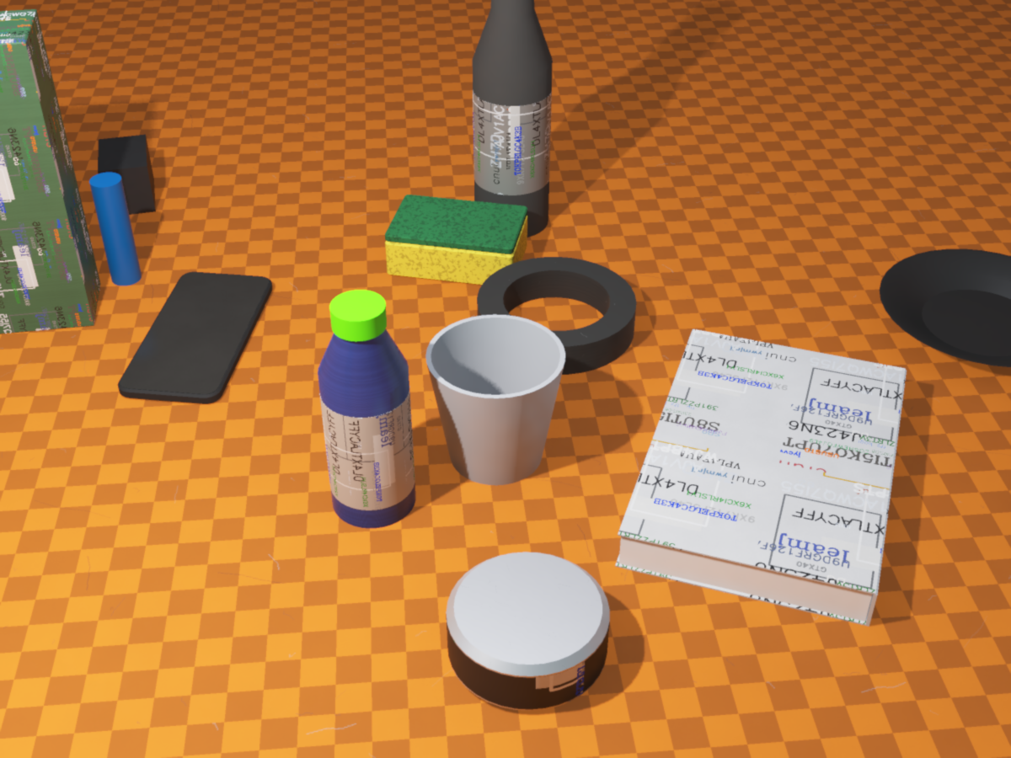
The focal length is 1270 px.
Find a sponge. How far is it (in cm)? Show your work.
Position in the image: (454, 238)
Edges: (385, 233), (526, 248)
Size in the image = sqrt((526 - 385)**2 + (248 - 233)**2) = 142 px
Physical size ~ 10.7 cm
Distance = focal length * physical size / size in the image = 1270 * 10.7 / 142 = 95.7 cm
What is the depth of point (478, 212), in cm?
96.8
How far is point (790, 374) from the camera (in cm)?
82.6
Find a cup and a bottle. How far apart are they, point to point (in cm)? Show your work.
Cup: at (495, 367), depth ~ 80.1 cm
Bottle: at (366, 414), depth ~ 69.6 cm
Gap across the image ~ 7.5 cm
Depth gap = 80.1 - 69.6 = 10.5 cm
Distance = sqrt(gap across the image**2 + depth gap**2) = sqrt(7.5**2 + 10.5**2) = 12.9 cm
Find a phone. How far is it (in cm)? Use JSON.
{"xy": [196, 338], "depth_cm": 88.6}
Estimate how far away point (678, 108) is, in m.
1.193
